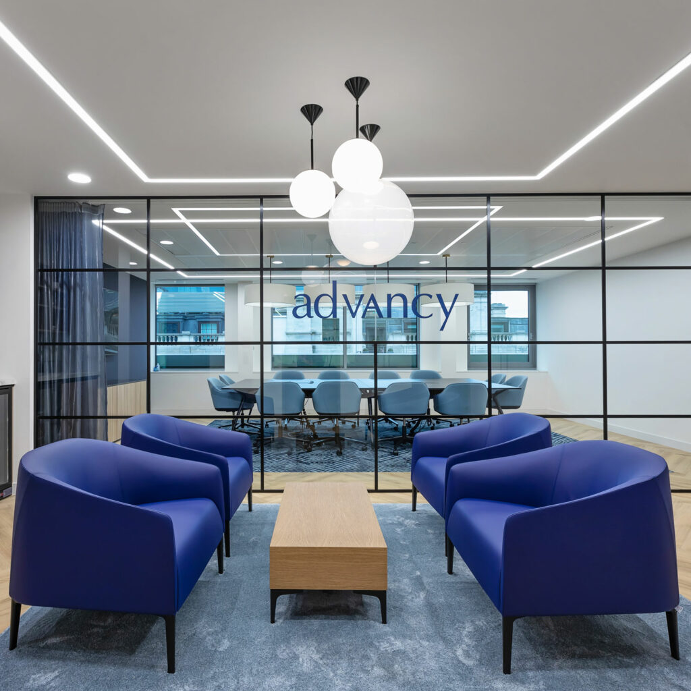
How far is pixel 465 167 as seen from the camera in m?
3.51

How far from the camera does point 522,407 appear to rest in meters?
4.19

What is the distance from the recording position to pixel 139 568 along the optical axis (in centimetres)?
177

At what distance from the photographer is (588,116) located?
2756 mm

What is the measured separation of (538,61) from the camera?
2.24m

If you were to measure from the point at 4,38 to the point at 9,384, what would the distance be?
2.86 meters

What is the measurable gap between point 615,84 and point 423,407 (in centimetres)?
272

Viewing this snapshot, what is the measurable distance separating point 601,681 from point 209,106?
328cm

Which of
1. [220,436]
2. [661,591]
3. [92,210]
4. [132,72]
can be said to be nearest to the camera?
[661,591]

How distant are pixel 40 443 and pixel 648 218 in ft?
19.0

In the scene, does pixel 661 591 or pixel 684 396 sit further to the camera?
pixel 684 396

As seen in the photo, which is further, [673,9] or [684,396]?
[684,396]

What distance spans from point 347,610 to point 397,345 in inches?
93.2

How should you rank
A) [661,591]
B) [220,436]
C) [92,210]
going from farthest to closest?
[92,210] → [220,436] → [661,591]

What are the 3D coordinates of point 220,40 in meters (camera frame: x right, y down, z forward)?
(-0.56, -1.38, 2.07)

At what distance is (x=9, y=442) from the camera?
12.8 ft

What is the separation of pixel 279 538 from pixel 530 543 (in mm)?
1087

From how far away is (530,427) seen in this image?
117 inches

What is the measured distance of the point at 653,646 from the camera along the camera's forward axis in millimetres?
1914

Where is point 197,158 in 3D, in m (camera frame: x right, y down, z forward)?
(-1.07, -1.35, 3.31)

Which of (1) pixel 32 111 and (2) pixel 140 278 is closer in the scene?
(1) pixel 32 111

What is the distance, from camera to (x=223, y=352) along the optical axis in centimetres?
419

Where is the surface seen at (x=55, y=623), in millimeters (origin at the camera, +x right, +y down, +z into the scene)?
(-1304, 1249, 2062)
